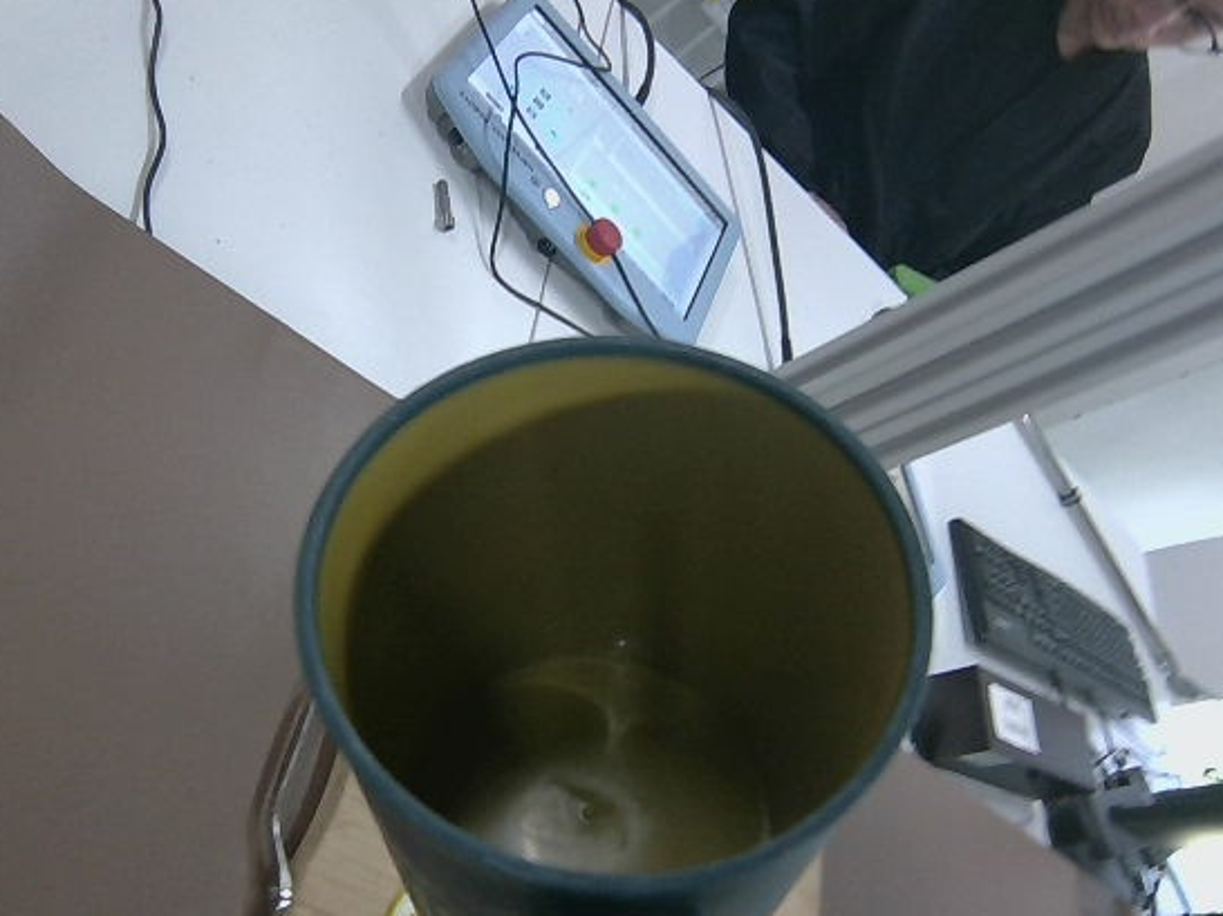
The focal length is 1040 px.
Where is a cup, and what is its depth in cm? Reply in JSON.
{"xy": [610, 646], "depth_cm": 18.6}
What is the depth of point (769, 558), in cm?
15.2
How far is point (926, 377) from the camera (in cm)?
42.0
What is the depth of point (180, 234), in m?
0.61
